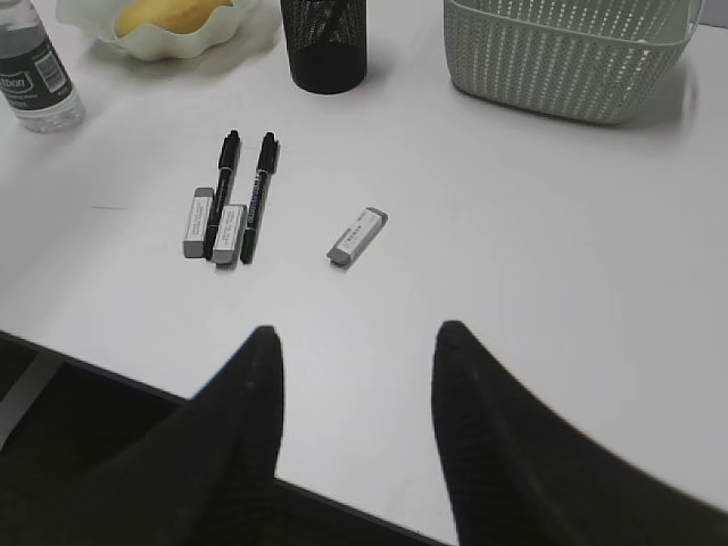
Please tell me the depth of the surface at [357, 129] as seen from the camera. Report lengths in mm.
I'd estimate 499 millimetres.
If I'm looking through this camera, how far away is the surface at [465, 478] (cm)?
I'd say 9.7 centimetres.
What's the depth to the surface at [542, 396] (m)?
The depth is 0.343 metres.
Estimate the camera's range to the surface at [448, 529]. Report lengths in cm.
30.0 centimetres or so.
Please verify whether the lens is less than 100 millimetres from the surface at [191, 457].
yep
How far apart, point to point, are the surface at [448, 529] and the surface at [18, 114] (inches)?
Just about 18.9 inches.
